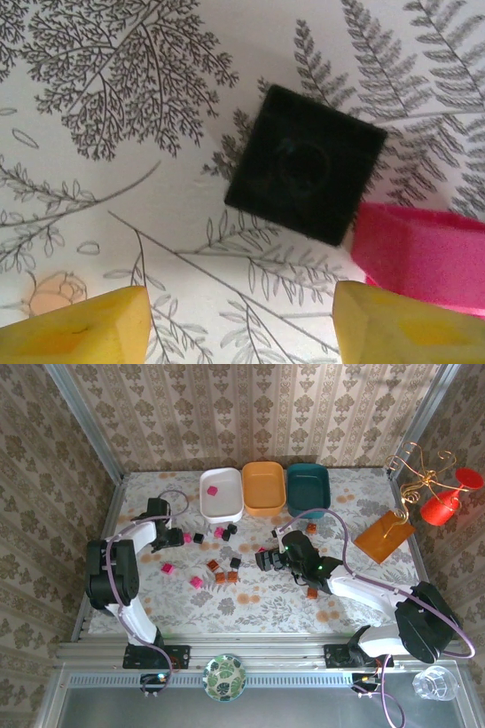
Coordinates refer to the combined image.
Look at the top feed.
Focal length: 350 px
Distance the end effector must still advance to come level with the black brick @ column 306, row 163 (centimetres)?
1 centimetre.
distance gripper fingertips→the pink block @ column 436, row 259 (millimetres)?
49 millimetres.
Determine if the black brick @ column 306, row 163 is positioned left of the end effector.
No.
